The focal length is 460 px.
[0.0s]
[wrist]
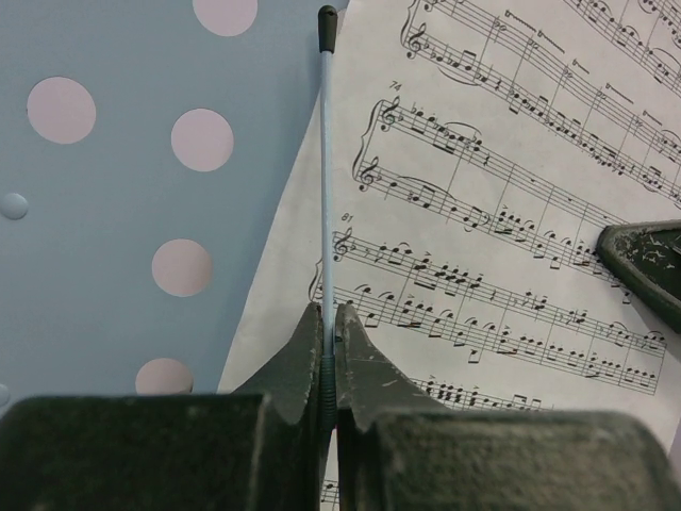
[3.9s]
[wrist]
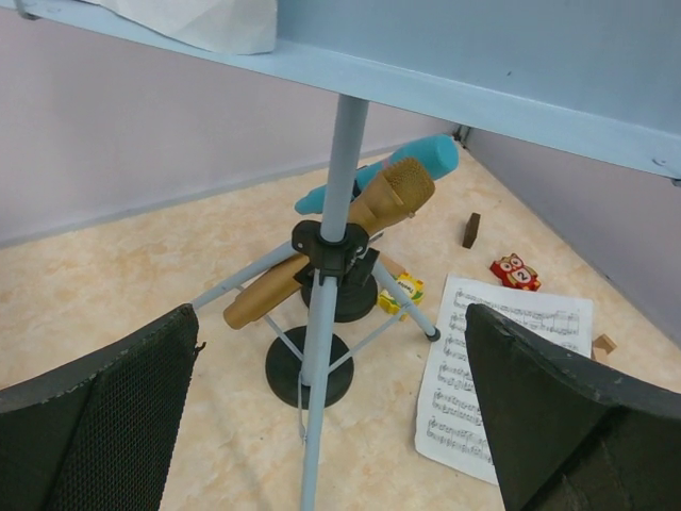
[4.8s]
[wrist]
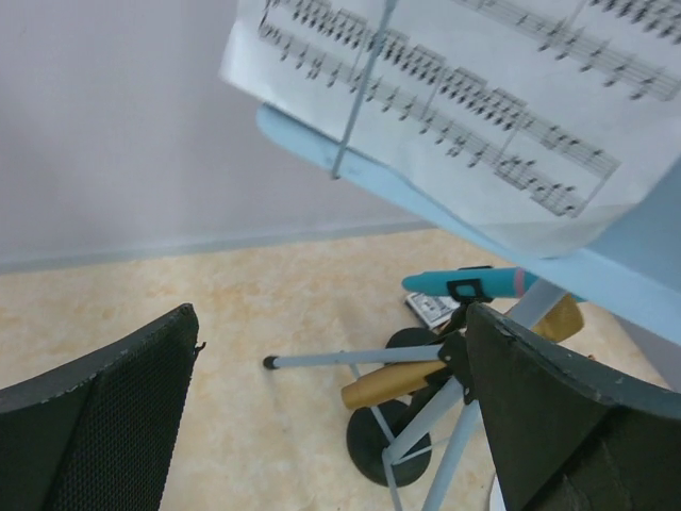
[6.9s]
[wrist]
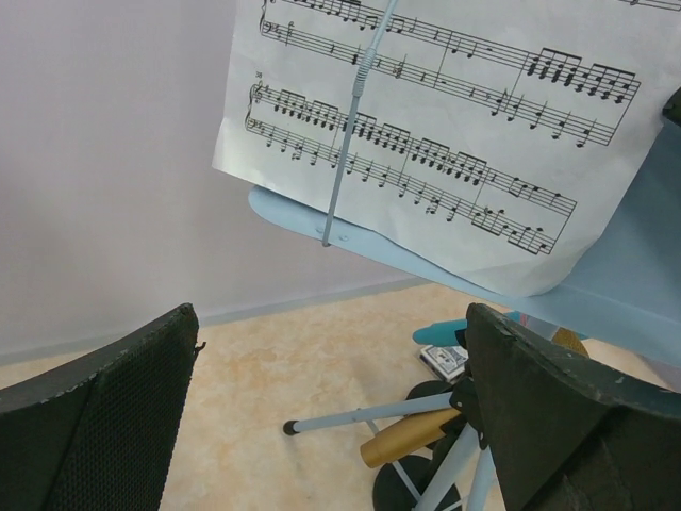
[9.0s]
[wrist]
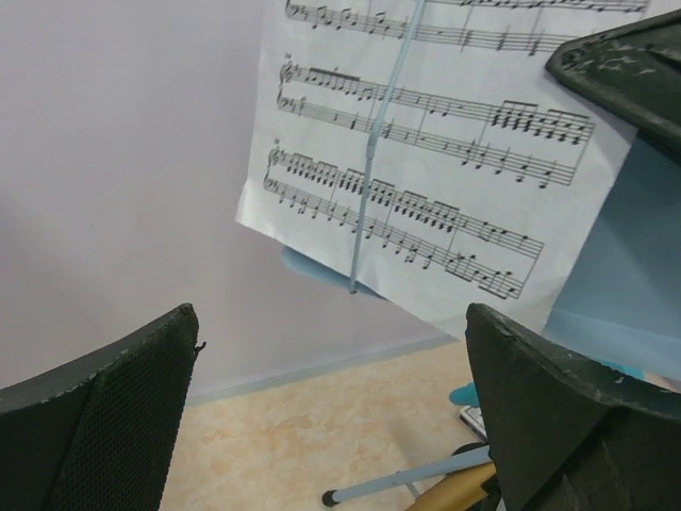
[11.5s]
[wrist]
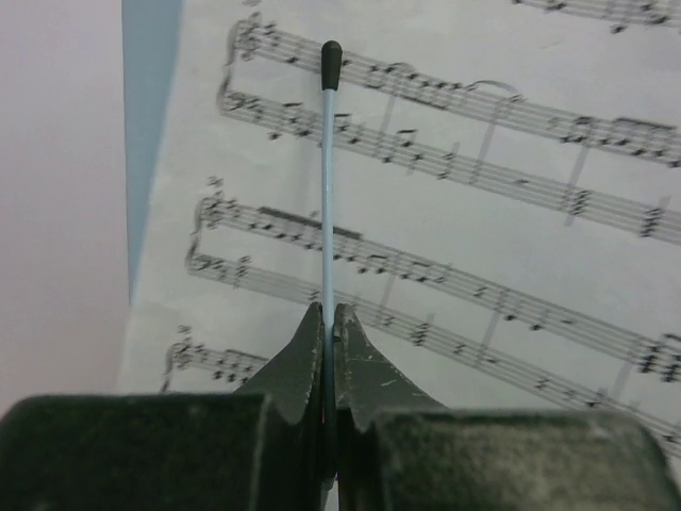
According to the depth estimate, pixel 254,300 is 193 mm from the camera.
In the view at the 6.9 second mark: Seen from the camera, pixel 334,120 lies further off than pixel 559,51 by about 55 mm.
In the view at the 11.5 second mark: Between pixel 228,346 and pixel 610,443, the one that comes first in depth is pixel 610,443.
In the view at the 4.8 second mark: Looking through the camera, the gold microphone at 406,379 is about 434 mm away.
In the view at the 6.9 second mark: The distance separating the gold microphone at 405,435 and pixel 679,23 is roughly 379 mm.
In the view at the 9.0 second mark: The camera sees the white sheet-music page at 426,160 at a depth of 240 mm.
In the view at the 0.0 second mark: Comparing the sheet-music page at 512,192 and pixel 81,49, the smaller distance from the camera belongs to pixel 81,49.
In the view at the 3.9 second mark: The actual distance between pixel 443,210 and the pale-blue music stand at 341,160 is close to 559 mm.
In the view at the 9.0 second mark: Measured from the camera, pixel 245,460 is 655 mm away.
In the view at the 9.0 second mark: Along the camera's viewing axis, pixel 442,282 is 246 mm out.
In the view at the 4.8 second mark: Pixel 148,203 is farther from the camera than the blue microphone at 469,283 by 132 mm.
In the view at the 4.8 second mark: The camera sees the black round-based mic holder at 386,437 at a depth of 574 mm.
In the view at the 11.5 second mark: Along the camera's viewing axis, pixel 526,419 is 35 mm out.
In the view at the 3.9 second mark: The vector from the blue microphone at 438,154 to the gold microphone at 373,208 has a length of 93 mm.
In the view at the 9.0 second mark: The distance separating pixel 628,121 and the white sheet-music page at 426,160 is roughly 91 mm.
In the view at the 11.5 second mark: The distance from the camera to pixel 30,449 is 31 mm.
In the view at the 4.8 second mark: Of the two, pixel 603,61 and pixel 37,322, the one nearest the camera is pixel 603,61.
